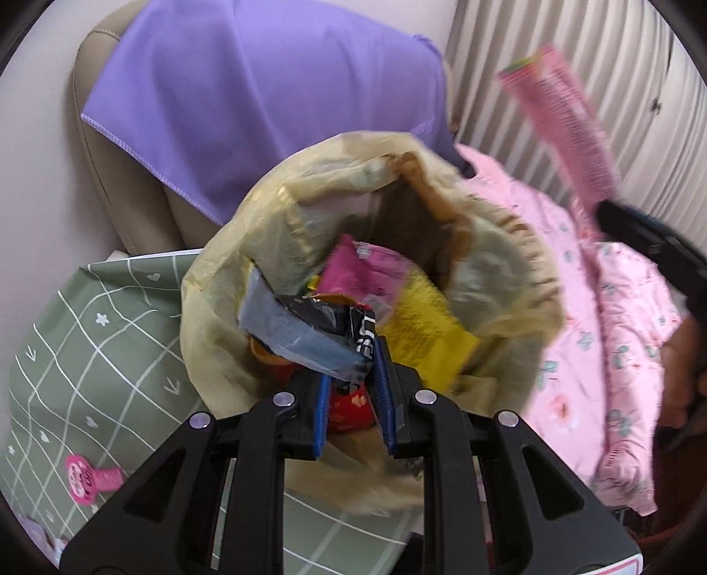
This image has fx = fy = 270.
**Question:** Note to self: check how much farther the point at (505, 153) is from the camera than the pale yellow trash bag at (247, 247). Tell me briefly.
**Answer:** I'd say 130.9 cm.

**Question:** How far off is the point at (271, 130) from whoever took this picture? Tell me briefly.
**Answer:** 18.3 cm, roughly.

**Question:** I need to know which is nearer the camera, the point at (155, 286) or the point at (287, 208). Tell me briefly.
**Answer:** Going with the point at (287, 208).

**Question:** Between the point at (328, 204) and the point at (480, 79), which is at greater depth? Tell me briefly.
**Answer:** That's the point at (480, 79).

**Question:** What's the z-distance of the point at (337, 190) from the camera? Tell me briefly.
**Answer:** It's 19.4 cm away.

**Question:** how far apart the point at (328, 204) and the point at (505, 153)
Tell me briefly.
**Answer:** Roughly 184.3 cm in a straight line.

